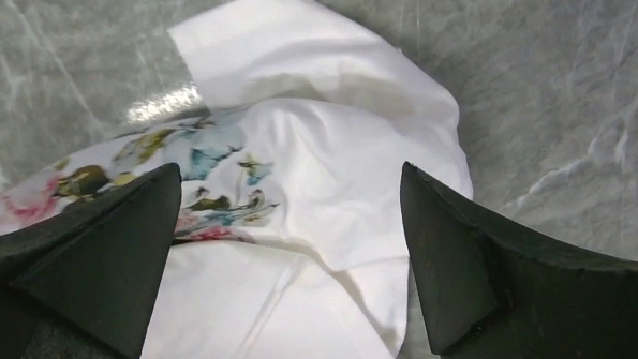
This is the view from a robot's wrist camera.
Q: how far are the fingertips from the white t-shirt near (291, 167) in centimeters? Approximately 10.3 cm.
